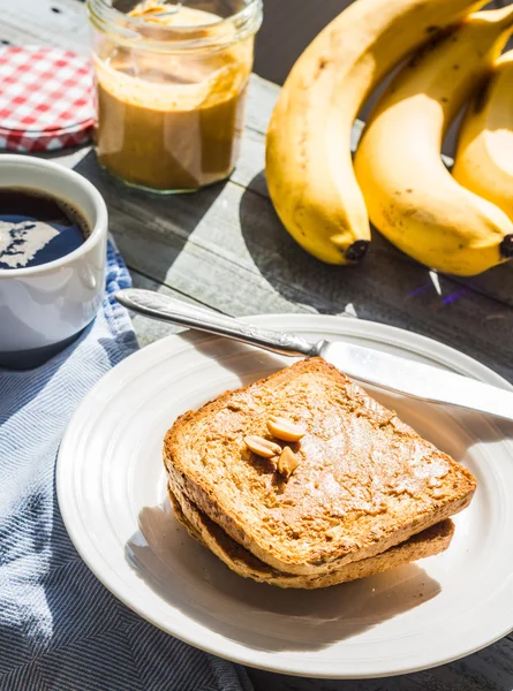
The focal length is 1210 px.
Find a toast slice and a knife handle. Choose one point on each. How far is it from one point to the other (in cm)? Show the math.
Toast slice: at (330, 476), depth: about 48.3 cm
Knife handle: at (212, 323), depth: about 55.0 cm
Offset in the image plane: about 8.0 cm
Depth offset = 55.0 - 48.3 = 6.7 cm
Total distance = sqrt(offset in the image plane^2 + depth offset^2) = sqrt(8.0^2 + 6.7^2) = 10.4 cm
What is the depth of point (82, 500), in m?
0.48
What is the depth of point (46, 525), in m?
0.51
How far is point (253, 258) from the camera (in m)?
0.66
